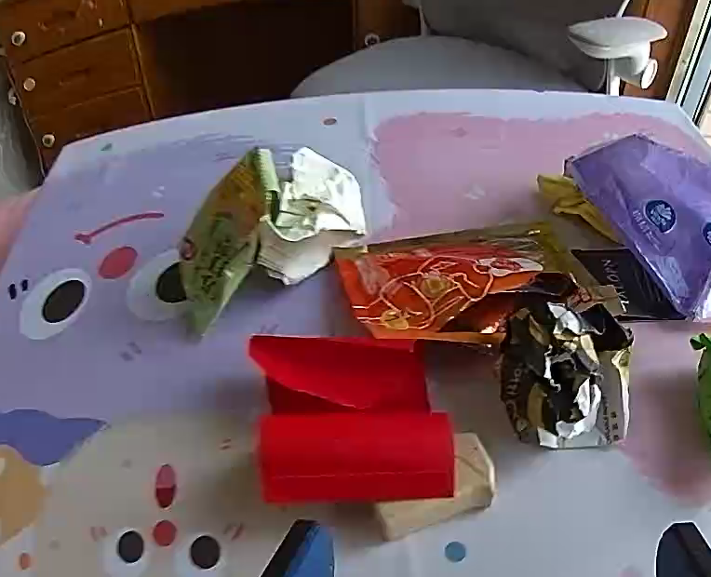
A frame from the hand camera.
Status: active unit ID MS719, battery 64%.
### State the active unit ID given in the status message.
The active unit ID is MS719.

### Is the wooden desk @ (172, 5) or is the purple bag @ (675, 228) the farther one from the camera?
the wooden desk

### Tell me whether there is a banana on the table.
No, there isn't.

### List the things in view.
There are crumpled wrappers, an orange packet, a purple packet, a folded red item, a tan block-like object, a cartoon-patterned table, a chair and wooden drawers.

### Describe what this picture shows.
Several crumpled wrappers and packets, along with a folded red item, lie on a table covered with cartoon faces, with a chair and wooden drawers behind it.

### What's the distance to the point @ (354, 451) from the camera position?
24.4 centimetres

